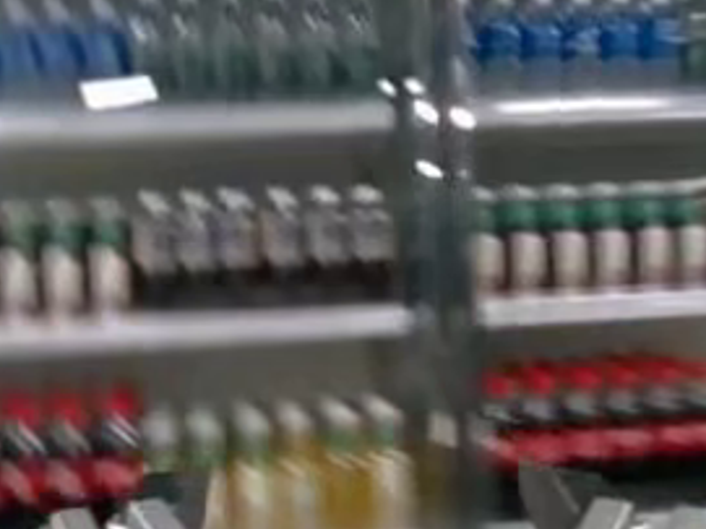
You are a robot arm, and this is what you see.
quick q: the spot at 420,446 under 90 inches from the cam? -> Yep.
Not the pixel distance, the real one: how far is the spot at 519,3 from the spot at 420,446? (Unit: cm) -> 84.2 centimeters.
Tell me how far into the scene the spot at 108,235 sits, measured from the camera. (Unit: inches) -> 54.6 inches.
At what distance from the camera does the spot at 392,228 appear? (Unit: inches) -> 56.7 inches.
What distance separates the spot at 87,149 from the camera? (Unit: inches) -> 58.5 inches.
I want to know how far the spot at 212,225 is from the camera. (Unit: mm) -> 1407 millimeters.
